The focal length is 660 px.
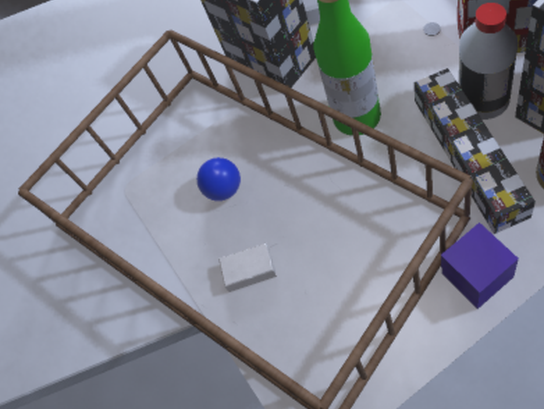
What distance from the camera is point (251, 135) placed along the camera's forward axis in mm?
827

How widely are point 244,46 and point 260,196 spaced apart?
19.0 centimetres

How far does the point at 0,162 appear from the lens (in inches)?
35.40

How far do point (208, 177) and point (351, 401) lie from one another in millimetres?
287

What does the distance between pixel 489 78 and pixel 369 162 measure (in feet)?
0.535

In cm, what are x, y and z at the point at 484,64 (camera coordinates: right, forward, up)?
(22.3, 67.3, 14.6)

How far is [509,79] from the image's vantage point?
0.708 meters

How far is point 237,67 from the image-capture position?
76.1 centimetres

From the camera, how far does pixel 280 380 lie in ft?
1.935

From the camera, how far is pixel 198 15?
94.2 centimetres

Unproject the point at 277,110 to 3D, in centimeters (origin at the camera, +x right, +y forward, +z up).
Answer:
(0.7, 83.5, 11.9)

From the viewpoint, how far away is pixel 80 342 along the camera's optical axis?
75.6cm

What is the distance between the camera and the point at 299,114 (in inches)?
32.45
